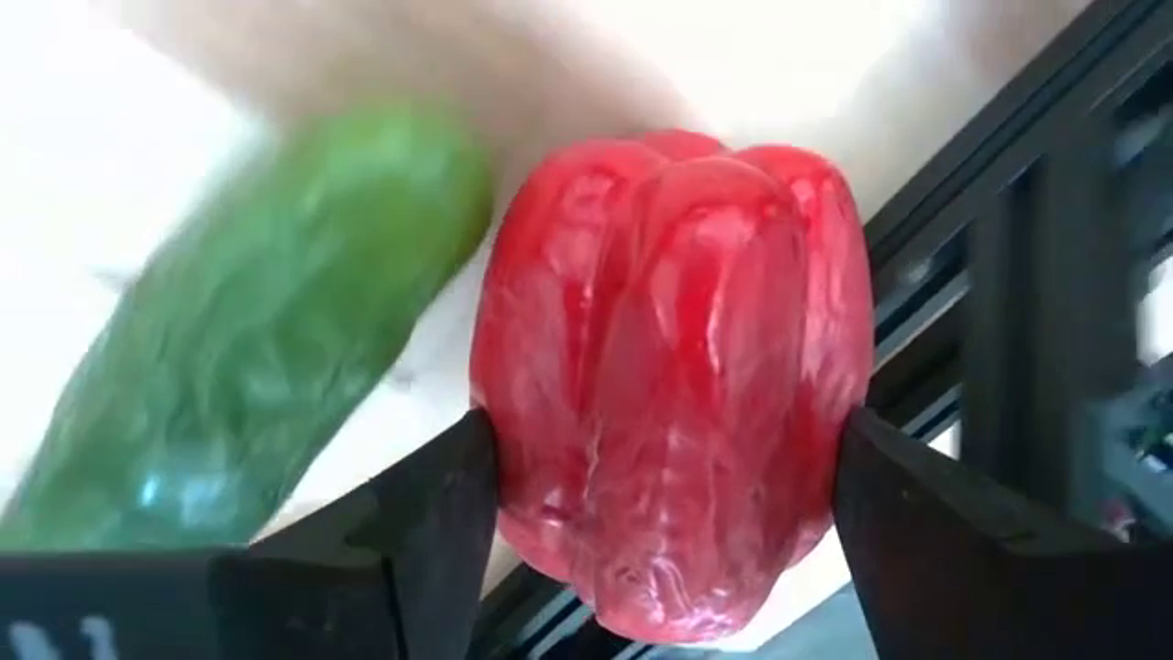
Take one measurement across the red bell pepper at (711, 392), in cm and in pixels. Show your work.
Physical size: about 6.0 cm
Edges: (473, 359), (845, 412)
Size in pixels = sqrt((845 - 473)^2 + (412 - 359)^2) = 376 px
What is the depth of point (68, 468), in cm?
8.3
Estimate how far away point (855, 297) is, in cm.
9.1
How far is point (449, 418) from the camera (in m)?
0.140
